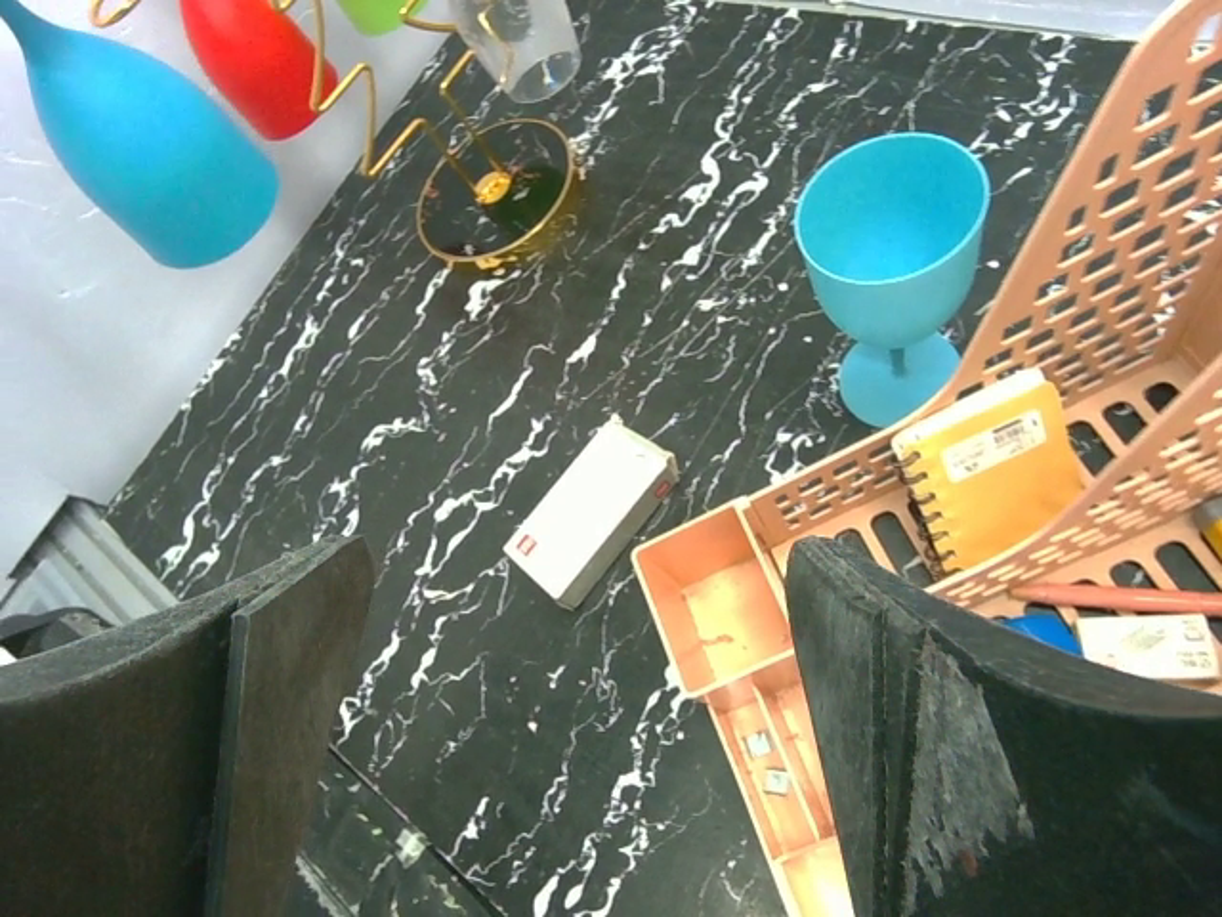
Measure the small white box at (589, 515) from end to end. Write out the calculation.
Actual size ≈ 11.6 cm
Endpoints: (537, 580), (650, 441)
Size in the image = √((650 - 537)² + (580 - 441)²) = 179 px
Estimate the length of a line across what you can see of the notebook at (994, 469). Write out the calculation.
Actual size ≈ 8.1 cm
Endpoints: (917, 505), (1069, 434)
Size in the image = √((1069 - 917)² + (505 - 434)²) = 168 px
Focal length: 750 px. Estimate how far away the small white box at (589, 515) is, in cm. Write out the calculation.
Distance from the camera = focal length · actual size / size in the image = 750 · 11.6 / 179 = 48.6 cm
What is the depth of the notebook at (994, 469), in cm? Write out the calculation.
Distance from the camera = focal length · actual size / size in the image = 750 · 8.1 / 168 = 36.2 cm
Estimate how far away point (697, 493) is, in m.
0.501
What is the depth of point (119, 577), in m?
0.682
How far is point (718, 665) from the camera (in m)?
0.448
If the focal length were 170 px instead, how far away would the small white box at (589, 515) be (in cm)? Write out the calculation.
Distance from the camera = focal length · actual size / size in the image = 170 · 11.6 / 179 = 11.0 cm
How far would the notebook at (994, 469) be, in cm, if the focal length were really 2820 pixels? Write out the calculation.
Distance from the camera = focal length · actual size / size in the image = 2820 · 8.1 / 168 = 136.0 cm
